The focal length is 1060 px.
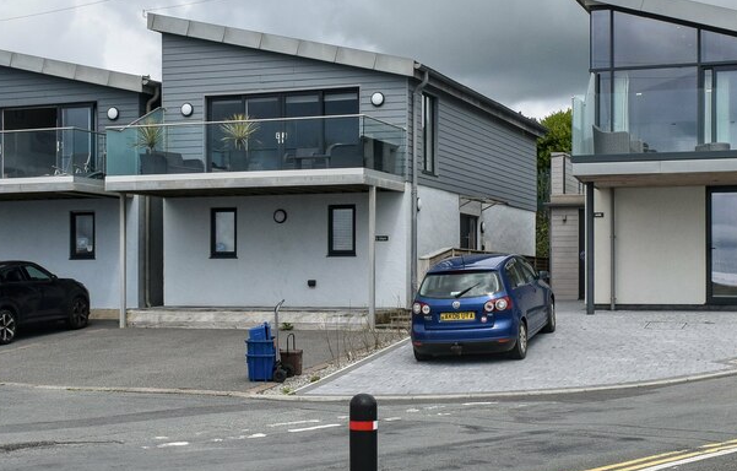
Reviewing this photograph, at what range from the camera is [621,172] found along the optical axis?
21324 millimetres

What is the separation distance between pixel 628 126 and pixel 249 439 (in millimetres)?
12845

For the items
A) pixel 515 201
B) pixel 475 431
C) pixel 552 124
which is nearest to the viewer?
pixel 475 431

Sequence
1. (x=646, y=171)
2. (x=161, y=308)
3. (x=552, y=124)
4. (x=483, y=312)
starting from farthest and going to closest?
(x=552, y=124)
(x=161, y=308)
(x=646, y=171)
(x=483, y=312)

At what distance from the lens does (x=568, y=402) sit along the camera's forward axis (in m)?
13.3

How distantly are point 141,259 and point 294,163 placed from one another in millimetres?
5995

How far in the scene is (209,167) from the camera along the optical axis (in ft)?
78.0

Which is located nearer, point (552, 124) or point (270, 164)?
point (270, 164)

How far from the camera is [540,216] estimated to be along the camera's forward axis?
4185 centimetres

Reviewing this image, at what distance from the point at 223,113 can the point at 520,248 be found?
11.5 metres

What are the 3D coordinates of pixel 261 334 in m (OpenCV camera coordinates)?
(-1.63, 1.52, 16.63)

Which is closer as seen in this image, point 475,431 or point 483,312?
point 475,431

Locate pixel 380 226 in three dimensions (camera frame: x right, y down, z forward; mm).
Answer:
(284, -211, 24268)

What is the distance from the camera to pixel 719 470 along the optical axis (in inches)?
331

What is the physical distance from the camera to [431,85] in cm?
2515

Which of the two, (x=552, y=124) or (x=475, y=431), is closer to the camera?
(x=475, y=431)

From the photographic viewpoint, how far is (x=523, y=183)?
1308 inches

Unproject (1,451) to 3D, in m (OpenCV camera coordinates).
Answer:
(-3.63, 2.15, 10.98)

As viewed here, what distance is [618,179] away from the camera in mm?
22053

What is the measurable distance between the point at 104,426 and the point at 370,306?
995cm

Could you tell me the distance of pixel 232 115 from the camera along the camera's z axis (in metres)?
25.9

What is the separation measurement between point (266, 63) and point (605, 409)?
50.3 feet

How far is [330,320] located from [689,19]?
9.95 metres
